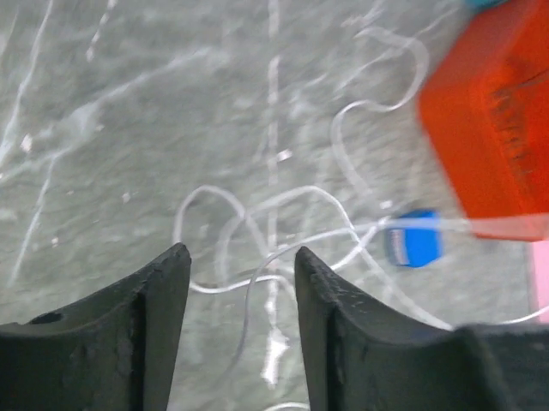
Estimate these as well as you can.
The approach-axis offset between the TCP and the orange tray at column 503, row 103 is 0.28 meters.
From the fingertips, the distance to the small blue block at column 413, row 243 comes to 0.20 meters.
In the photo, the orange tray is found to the right of the gripper.
